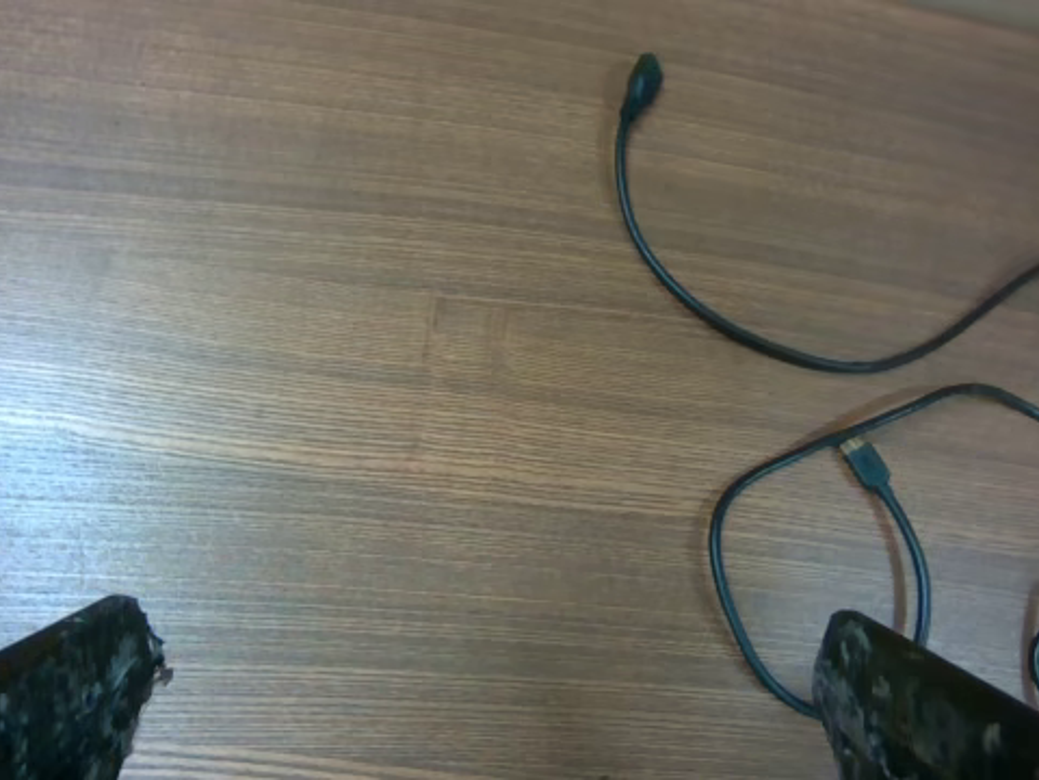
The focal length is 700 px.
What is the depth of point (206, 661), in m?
0.301
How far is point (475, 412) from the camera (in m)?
0.354
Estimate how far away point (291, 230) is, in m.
0.369
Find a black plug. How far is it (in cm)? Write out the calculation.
Pixel: (648, 76)
Endpoints: (626, 119), (656, 59)
Size in the image = sqrt((656 - 626)^2 + (119 - 59)^2) = 67 px
Actual size ≈ 4.3 cm
Depth = focal length * actual size / size in the image = 700 * 4.3 / 67 = 44.9 cm
